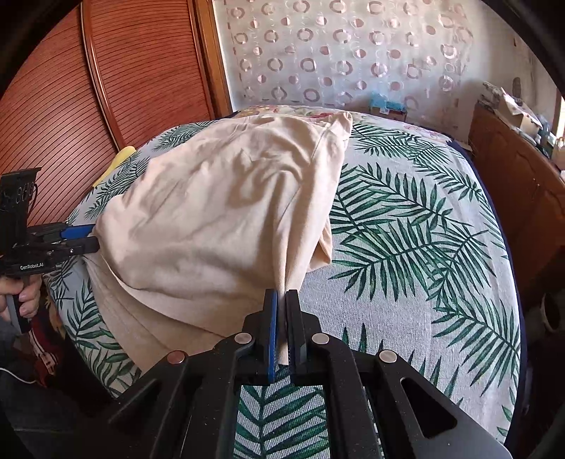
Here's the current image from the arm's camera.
**Question:** Order the folded beige cotton garment at [218, 218] and the surface at [218, 96] by distance to the camera: which is closest?
**Answer:** the folded beige cotton garment at [218, 218]

**Question:** Order the surface at [210, 298] and the surface at [409, 76] by distance to the camera: which is closest?
**Answer:** the surface at [210, 298]

**Question:** Order the surface at [226, 155] and the surface at [178, 139] by distance to the camera: which is closest?
**Answer:** the surface at [226, 155]

**Question:** Order the surface at [431, 262] and the surface at [289, 81] by distance to the camera: which is closest?
**Answer:** the surface at [431, 262]

